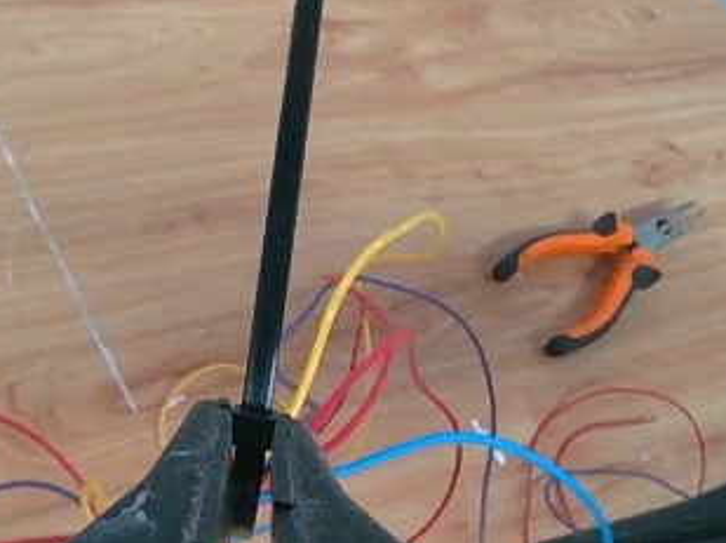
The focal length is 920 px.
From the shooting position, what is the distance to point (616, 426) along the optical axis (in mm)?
496

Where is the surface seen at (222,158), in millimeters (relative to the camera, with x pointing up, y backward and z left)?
(58, -477, 74)

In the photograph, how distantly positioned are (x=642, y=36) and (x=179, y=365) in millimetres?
441

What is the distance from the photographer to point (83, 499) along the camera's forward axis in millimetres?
361

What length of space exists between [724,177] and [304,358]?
13.70 inches

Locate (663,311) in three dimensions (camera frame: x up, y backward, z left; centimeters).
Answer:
(-2.4, -55.3, -17.2)

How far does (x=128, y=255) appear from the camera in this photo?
1.397 feet

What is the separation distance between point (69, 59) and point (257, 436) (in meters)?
0.384

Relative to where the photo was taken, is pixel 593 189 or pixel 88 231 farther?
pixel 593 189

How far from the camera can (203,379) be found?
411 mm

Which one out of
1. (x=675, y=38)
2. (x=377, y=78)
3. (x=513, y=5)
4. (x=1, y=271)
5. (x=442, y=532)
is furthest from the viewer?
(x=675, y=38)

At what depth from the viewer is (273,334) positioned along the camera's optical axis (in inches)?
5.60

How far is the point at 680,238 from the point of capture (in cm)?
59.1

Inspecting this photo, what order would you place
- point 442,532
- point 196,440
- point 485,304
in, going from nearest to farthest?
point 196,440 < point 442,532 < point 485,304

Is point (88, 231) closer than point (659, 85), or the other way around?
point (88, 231)

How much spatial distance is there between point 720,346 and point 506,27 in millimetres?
243

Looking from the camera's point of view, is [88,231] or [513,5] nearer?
[88,231]

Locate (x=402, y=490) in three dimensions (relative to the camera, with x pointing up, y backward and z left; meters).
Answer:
(-0.101, -0.426, -0.018)

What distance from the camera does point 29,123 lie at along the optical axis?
43.9cm

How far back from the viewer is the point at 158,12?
0.509m

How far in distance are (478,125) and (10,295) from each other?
300 mm

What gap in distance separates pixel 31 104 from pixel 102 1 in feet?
0.279

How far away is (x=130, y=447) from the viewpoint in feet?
1.249
